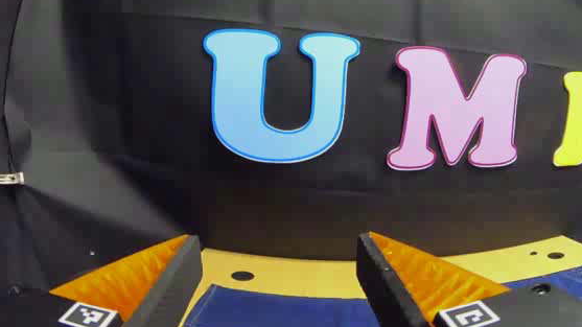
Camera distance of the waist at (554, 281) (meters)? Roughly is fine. Waist not visible
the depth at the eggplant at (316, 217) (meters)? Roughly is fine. Not in the image
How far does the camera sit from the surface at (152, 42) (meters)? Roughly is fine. 0.69
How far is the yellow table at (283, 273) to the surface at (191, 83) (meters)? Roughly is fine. 0.56
